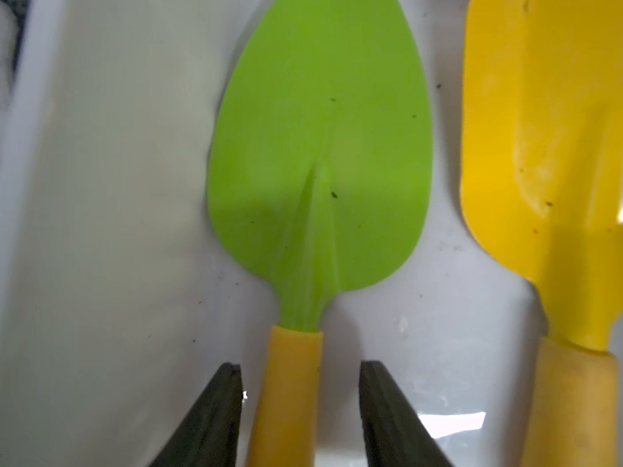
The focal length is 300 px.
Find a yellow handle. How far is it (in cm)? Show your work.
Location: (280, 457)
Opposite edges: (257, 406), (316, 410)
Span in pixels = sqrt((316 - 257)^2 + (410 - 406)^2) = 59 px
Physical span: about 1.7 cm
Distance = focal length * physical span / span in pixels = 300 * 1.7 / 59 = 8.6 cm
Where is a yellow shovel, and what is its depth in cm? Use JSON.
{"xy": [588, 192], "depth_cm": 8.6}
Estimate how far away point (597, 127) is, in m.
0.082
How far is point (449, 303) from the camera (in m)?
0.100
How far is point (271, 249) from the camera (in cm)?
9.9
